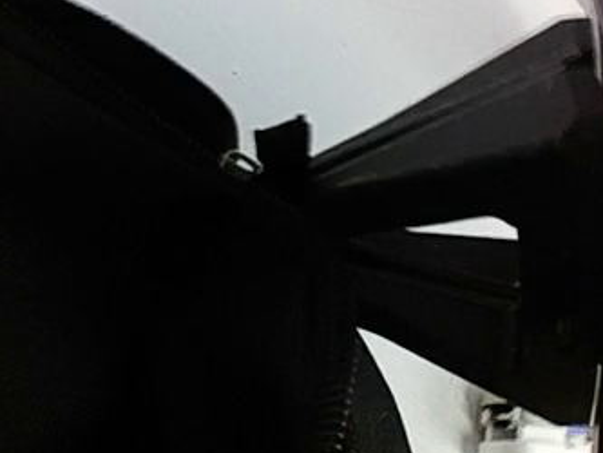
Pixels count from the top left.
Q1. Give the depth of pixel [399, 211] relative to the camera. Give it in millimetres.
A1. 99

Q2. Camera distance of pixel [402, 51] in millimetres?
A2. 306

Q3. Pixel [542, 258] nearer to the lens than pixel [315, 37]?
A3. yep

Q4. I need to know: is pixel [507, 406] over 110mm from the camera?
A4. yep

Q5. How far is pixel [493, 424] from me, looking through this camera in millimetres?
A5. 264

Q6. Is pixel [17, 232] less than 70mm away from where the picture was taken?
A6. nope

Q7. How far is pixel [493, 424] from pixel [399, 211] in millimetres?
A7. 203

